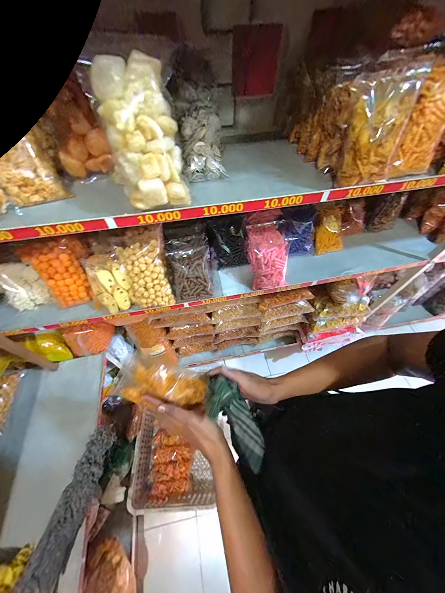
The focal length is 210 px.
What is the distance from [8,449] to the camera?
750 millimetres

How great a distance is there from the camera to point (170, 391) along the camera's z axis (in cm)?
39.7

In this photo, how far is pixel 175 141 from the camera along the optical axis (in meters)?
0.396

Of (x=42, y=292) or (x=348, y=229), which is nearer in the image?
(x=42, y=292)

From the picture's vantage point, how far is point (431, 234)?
83.9 cm

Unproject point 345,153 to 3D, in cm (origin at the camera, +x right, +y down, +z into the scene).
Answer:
(25.8, -30.1, 44.5)

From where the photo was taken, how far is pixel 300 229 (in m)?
0.809

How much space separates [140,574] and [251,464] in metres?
1.155

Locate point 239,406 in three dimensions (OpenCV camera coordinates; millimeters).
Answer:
(36, 232, 446)

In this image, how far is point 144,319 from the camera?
0.953 m

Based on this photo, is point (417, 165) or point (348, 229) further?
point (348, 229)

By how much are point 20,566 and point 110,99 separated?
44.91 inches

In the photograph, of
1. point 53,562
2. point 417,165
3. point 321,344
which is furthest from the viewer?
point 321,344

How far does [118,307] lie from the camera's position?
27.40 inches

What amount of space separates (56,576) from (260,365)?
1.197 meters

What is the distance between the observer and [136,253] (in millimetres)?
625

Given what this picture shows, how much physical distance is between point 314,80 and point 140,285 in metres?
0.690

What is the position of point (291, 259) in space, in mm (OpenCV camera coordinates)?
(276, -150, 849)

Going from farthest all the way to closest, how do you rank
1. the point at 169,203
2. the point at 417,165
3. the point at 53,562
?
the point at 53,562 → the point at 417,165 → the point at 169,203

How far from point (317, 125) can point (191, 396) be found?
688 mm

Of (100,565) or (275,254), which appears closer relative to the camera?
(275,254)

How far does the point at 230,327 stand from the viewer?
1.144m

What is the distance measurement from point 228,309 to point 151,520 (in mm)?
1128
